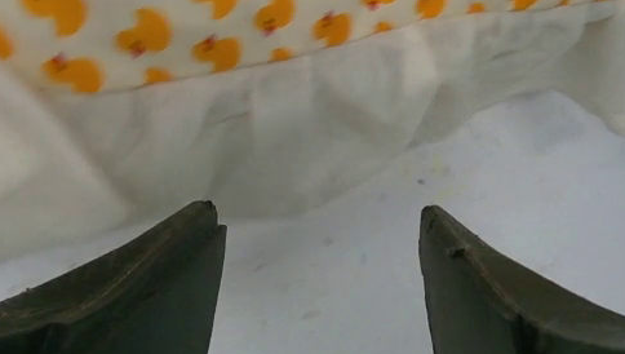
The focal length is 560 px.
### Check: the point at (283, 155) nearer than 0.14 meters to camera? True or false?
false

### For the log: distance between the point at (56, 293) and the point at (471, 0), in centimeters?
18.0 centimeters

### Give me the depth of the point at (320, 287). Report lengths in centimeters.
33.5 centimeters

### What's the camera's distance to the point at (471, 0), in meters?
0.209 meters

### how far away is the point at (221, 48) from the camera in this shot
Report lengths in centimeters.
17.9 centimeters

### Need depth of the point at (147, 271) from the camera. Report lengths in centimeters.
9.6 centimeters

